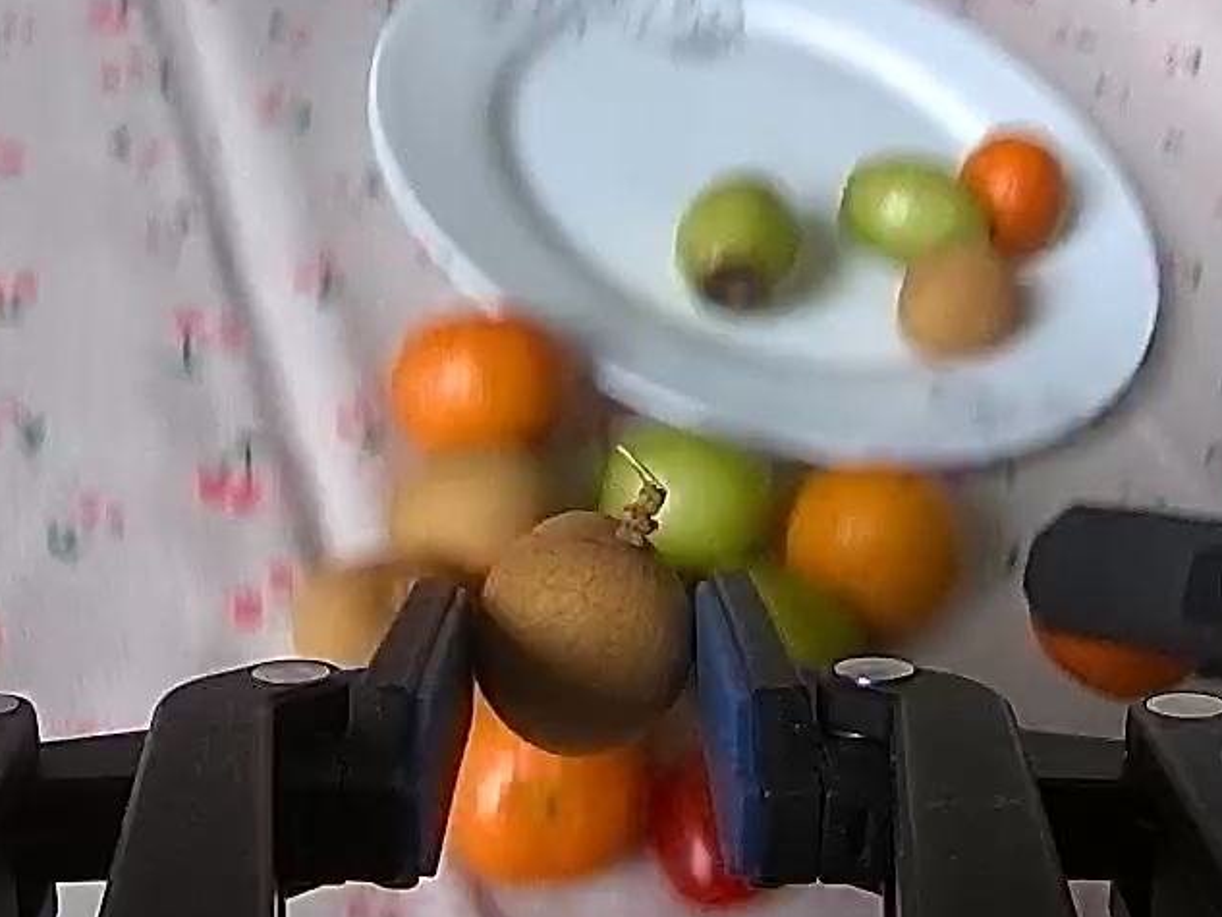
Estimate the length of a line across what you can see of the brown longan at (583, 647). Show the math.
Real span ~ 2.6 cm
Edges: (583, 510), (583, 757)
Span in pixels = 757 - 510 = 247 px
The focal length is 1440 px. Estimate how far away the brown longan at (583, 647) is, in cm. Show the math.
Depth = focal length * real span / span in pixels = 1440 * 2.6 / 247 = 15.2 cm
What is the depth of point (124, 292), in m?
0.290
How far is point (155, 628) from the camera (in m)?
0.233
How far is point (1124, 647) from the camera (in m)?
0.169
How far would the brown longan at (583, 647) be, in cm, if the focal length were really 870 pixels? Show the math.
Depth = focal length * real span / span in pixels = 870 * 2.6 / 247 = 9.2 cm
